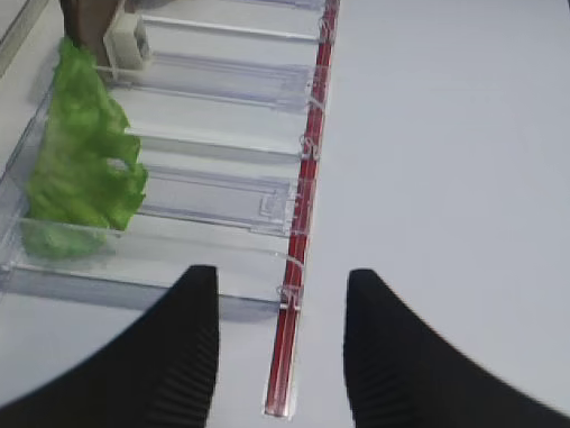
### Which is the far one, the point at x=393, y=96 or the point at x=533, y=422?
A: the point at x=393, y=96
B: the point at x=533, y=422
A: the point at x=393, y=96

### How far from the camera would you say the point at x=6, y=262 is?
A: 0.315 m
B: 0.532 m
A: 0.315 m

### Which is farther out, the point at x=379, y=152 or the point at x=321, y=326?
A: the point at x=321, y=326
B: the point at x=379, y=152
B: the point at x=379, y=152

### Work out how far the point at x=379, y=152 is from the point at x=6, y=262.
A: 0.239 m
B: 0.112 m
A: 0.239 m

### How far does the point at x=564, y=403 sit from the point at x=533, y=422?
A: 0.262 m
B: 0.125 m
A: 0.262 m

### What's the depth of the point at x=339, y=342 in this frame?
A: 0.634 m
B: 0.300 m
B: 0.300 m

### Between the point at x=321, y=326 and the point at x=339, y=342, how far is it?
0.013 m.

### What's the z-distance of the point at x=564, y=403 from the camera?
A: 0.132 m
B: 0.288 m
C: 0.061 m
B: 0.288 m

